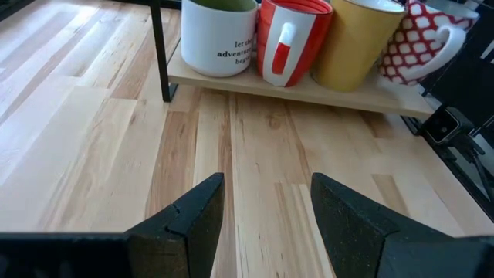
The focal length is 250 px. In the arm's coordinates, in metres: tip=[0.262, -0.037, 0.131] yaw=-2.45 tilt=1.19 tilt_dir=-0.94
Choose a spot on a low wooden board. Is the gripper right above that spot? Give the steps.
Low wooden board: pixel (381, 97)
Going straight down, the gripper lands: below the image
Error right in the image ~ 0.210 m
Error up in the image ~ 0.261 m
Image right, in the arm's axes = (cos(yaw), sin(yaw)) = (cos(-2.45), sin(-2.45)) = (-0.770, -0.638)
Image up, in the arm's axes = (-sin(yaw), cos(yaw)) = (0.638, -0.770)
Move = error right * image right + error up * image up = 0.210 * (-0.770, -0.638) + 0.261 * (0.638, -0.770) = (0.005, -0.335) m
Goal = tip + move = (0.262, -0.037) + (0.005, -0.335) = (0.267, -0.372) m
Distance to move = sqrt(0.005**2 + (-0.335)**2) = 0.335 m
Lined up (within 0.02 m)? 0.335 >= 0.02, so no
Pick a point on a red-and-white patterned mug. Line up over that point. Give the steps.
Red-and-white patterned mug: pixel (426, 42)
Going straight down, the gripper lands: below the image
Error right in the image ~ 0.218 m
Error up in the image ~ 0.249 m
Image right, in the arm's axes = (cos(yaw), sin(yaw)) = (cos(-2.45), sin(-2.45)) = (-0.770, -0.638)
Image up, in the arm's axes = (-sin(yaw), cos(yaw)) = (0.638, -0.770)
Move = error right * image right + error up * image up = 0.218 * (-0.770, -0.638) + 0.249 * (0.638, -0.770) = (-0.009, -0.331) m
Goal = tip + move = (0.262, -0.037) + (-0.009, -0.331) = (0.253, -0.368) m
Distance to move = sqrt((-0.009)**2 + (-0.331)**2) = 0.331 m
Lined up already (within 0.02 m)? 0.331 >= 0.02, so no
